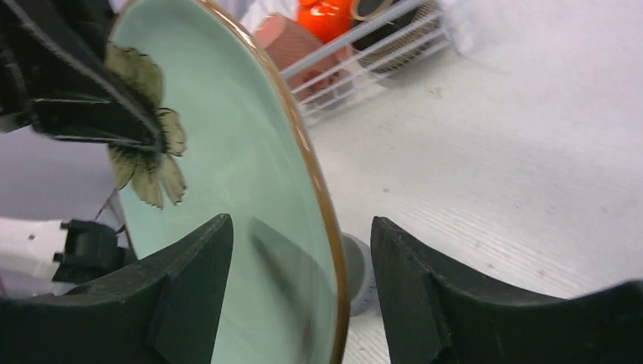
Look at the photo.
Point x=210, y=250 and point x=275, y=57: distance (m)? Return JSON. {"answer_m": 0.358}
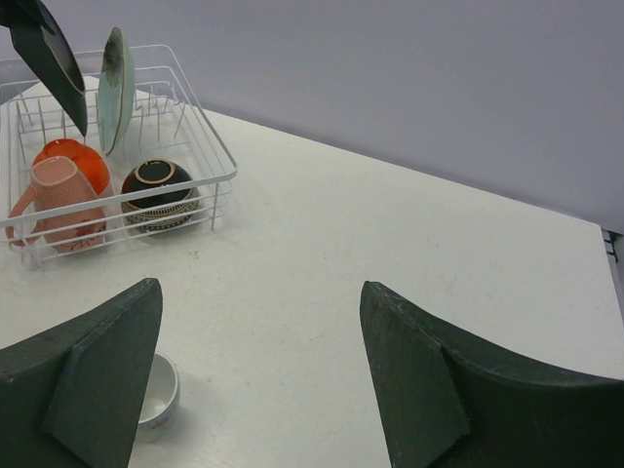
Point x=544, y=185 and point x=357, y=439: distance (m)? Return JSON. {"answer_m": 0.552}
